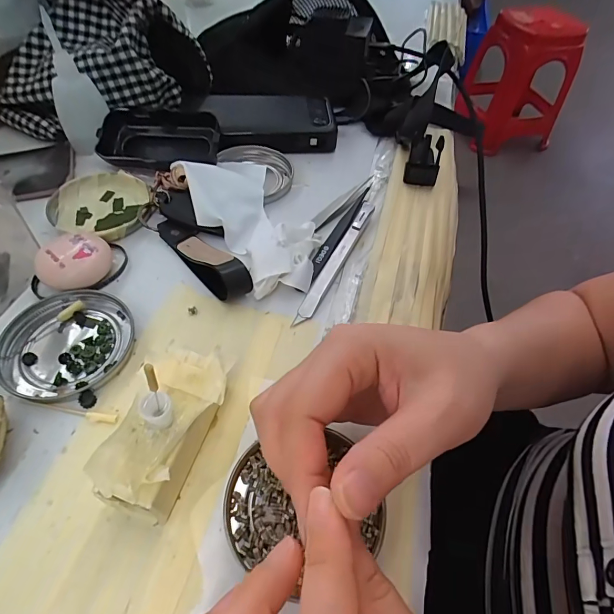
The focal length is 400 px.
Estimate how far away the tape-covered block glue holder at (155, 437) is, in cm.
20.7
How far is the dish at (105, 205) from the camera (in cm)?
33.2
